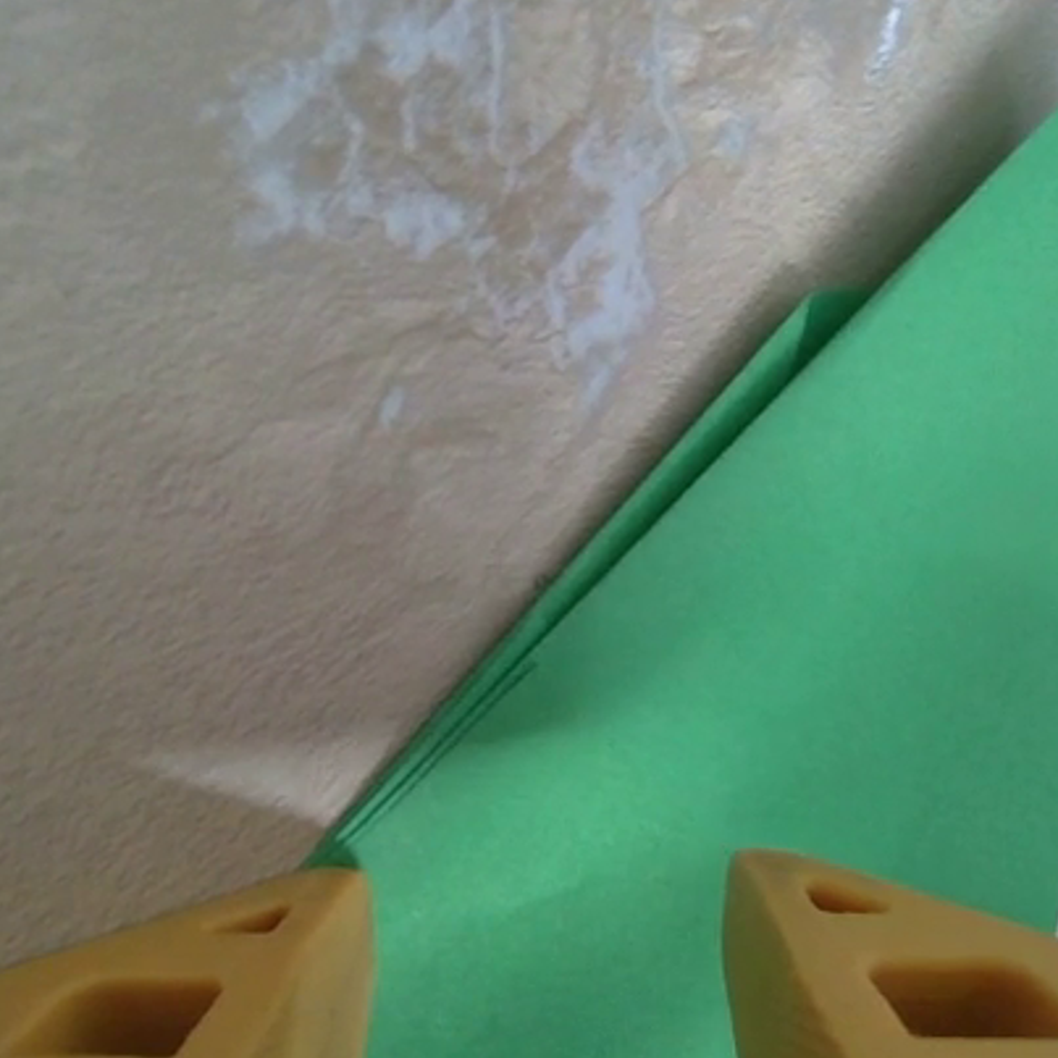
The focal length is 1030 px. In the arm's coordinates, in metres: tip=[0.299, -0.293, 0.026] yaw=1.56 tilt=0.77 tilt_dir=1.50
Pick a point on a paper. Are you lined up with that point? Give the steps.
Paper: at (841, 657)
Spot straight below the gripper: (473, 850)
Offset right in the picture ≈ 0.061 m
Offset up in the picture ≈ -0.005 m (measured in the arm's xy plane; from this camera angle, the point appears above the landing spot)
Picture right, in the arm's axes = (cos(yaw), sin(yaw)) = (cos(1.56), sin(1.56)) = (0.011, 1.000)
Picture up, in the arm's axes = (-sin(yaw), cos(yaw)) = (-1.000, 0.011)
Move = offset right × picture right + offset up × picture up = 0.061 × (0.011, 1.000) + (-0.005) × (-1.000, 0.011) = (0.006, 0.061) m
Goal = tip + move = (0.299, -0.293) + (0.006, 0.061) = (0.305, -0.232) m
Distance to move = √(0.006² + 0.061²) = 0.061 m
Lined up (within 0.02 m)? 0.061 ≥ 0.02, so no
